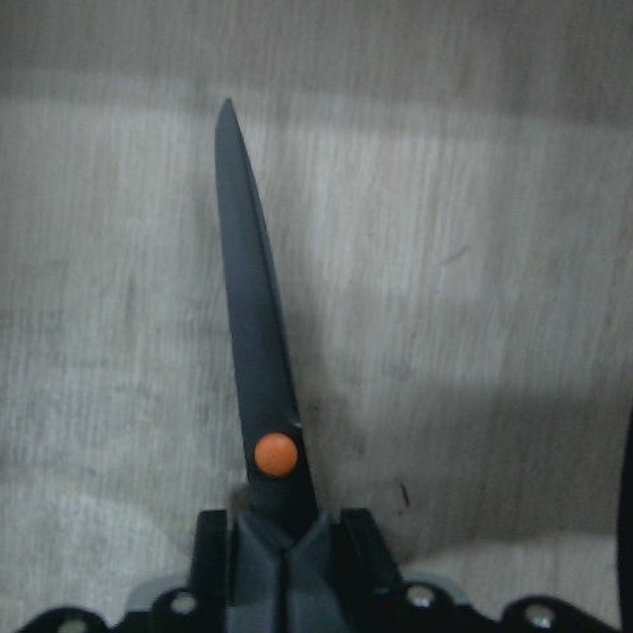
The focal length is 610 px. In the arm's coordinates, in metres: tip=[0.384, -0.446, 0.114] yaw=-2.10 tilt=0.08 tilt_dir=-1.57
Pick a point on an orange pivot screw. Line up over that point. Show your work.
Orange pivot screw: pixel (276, 451)
Spot straight below the gripper: (284, 539)
Error right in the image ≈ -0.004 m
Error up in the image ≈ 0.028 m
Image right, in the arm's axes = (cos(yaw), sin(yaw)) = (cos(-2.10), sin(-2.10)) = (-0.505, -0.863)
Image up, in the arm's axes = (-sin(yaw), cos(yaw)) = (0.863, -0.505)
Move = error right × image right + error up × image up = -0.004 × (-0.505, -0.863) + 0.028 × (0.863, -0.505) = (0.026, -0.011) m
Target = tip + move = (0.384, -0.446) + (0.026, -0.011) = (0.410, -0.457) m
Distance to move = √(0.026² + (-0.011)²) = 0.028 m
Lined up to begin with (within 0.02 m)? 0.028 ≥ 0.02, so no
